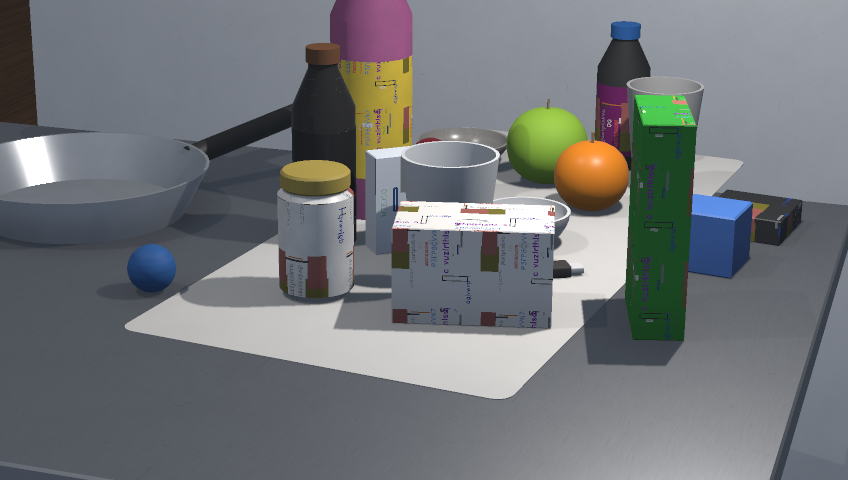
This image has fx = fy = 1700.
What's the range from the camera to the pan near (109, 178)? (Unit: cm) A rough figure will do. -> 170
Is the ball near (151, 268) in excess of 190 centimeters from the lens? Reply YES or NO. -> NO
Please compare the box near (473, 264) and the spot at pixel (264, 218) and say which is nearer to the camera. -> box near (473, 264)
